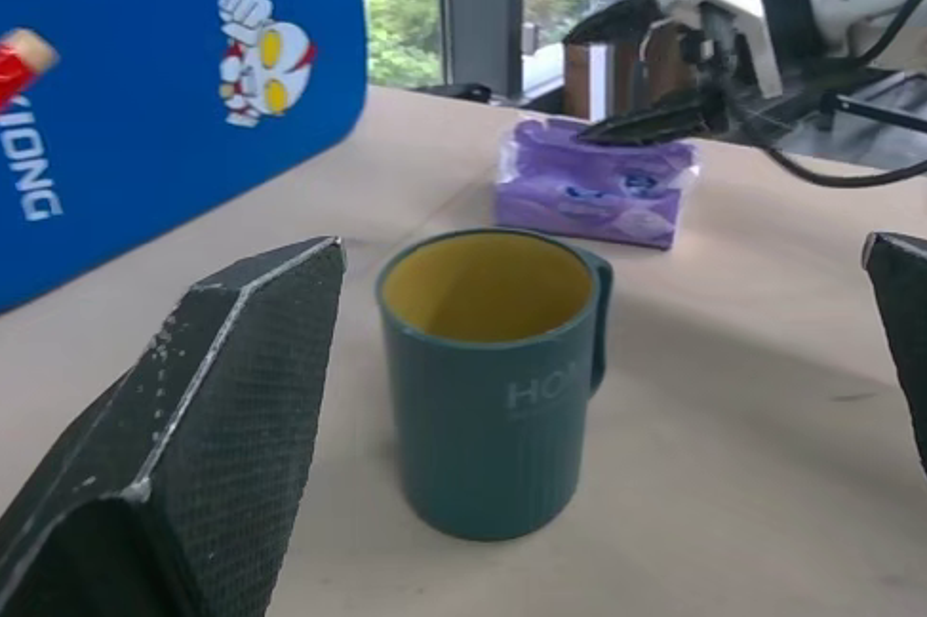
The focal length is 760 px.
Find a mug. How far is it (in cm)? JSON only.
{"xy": [492, 376], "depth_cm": 23.5}
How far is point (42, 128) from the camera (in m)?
0.381
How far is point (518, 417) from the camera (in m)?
0.247
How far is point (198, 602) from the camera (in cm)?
6.2
